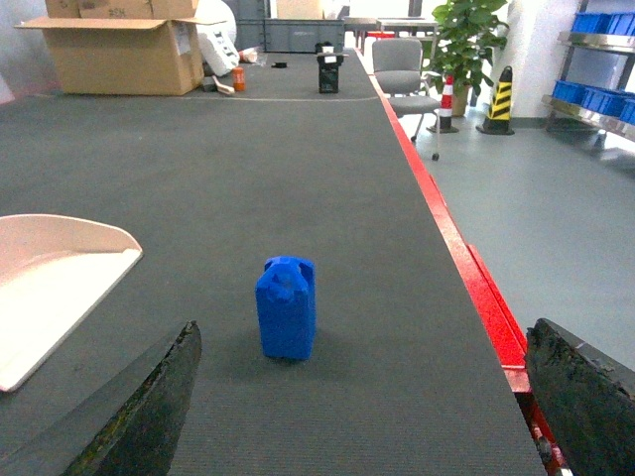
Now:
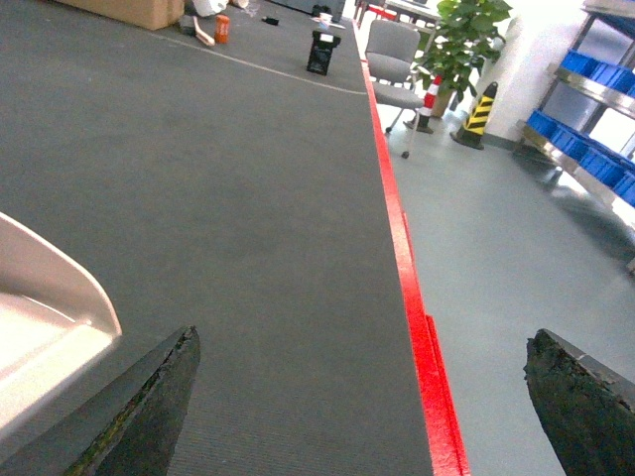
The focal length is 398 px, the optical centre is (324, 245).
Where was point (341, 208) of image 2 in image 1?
[372, 183]
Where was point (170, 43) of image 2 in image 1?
[197, 100]
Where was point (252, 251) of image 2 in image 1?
[298, 224]
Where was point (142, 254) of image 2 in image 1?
[207, 241]
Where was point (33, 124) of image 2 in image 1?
[104, 175]
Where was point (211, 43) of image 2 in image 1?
[232, 91]
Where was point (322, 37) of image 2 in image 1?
[326, 59]
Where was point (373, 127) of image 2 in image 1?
[390, 121]
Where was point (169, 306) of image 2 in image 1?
[236, 270]
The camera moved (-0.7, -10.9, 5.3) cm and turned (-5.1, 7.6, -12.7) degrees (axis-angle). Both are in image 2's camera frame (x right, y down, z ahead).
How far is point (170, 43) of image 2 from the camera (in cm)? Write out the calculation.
Same point in image 1: (197, 100)
Lens distortion: small
With the camera's turn undone = (197, 100) rotated by (5.1, -7.6, 12.7) degrees = (173, 17)
Disparity in y = 17 - 43 = -26 px
Pixels from centre = 17 - 245 = -228 px
Depth = (focal length * move down - pixels from centre * move ahead) / disparity = (398 * (-10.9) - (-228) * 5.3) / (-26) = (-4338.2 - (-1208.4)) / (-26) = -3129.8 / (-26) = 120.4 cm
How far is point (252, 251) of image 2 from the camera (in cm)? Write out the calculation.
Same point in image 1: (298, 224)
Lens distortion: small
With the camera's turn undone = (298, 224) rotated by (5.1, -7.6, 12.7) degrees = (254, 176)
Disparity in y = 176 - 251 = -75 px
Pixels from centre = 176 - 245 = -69 px
Depth = (focal length * move down - pixels from centre * move ahead) / disparity = (398 * (-10.9) - (-69) * 5.3) / (-75) = (-4338.2 - (-365.7)) / (-75) = -3972.5 / (-75) = 53.0 cm
